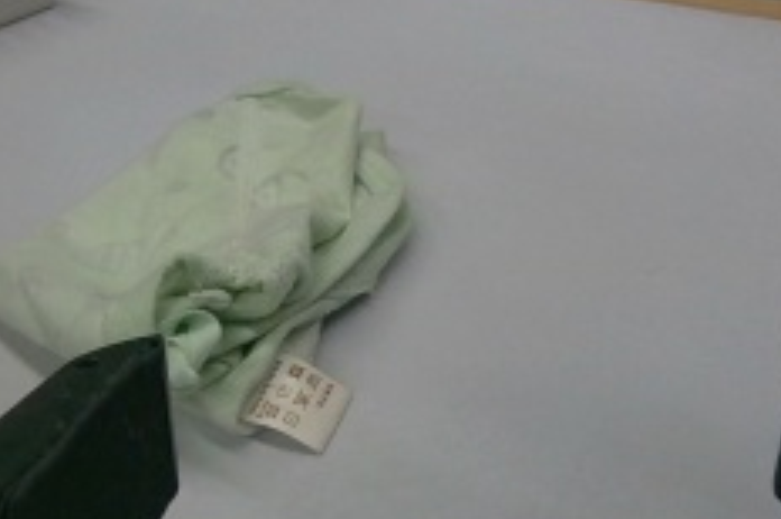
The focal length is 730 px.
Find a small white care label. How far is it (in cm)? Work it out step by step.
Position in the image: (297, 406)
Edge pixels: (263, 384), (338, 422)
Size in the image = √((338 − 263)² + (422 − 384)²) = 84 px
Actual size ≈ 2.2 cm
Depth = focal length × actual size / size in the image = 730 × 2.2 / 84 = 19.1 cm
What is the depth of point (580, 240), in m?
0.23
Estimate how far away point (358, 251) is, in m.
0.21
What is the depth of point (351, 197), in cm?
23.9
